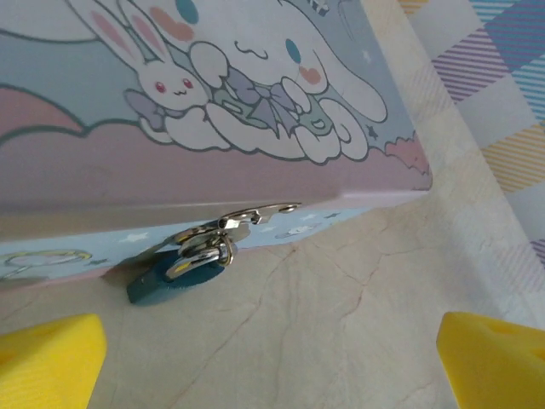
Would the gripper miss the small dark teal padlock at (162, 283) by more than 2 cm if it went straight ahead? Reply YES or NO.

YES

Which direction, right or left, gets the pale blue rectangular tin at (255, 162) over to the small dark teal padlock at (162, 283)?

left

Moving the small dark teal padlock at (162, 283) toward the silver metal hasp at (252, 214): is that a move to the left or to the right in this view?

right

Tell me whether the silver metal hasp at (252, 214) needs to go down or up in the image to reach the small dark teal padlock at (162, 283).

down

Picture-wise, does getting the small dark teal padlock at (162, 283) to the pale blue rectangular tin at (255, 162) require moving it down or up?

up

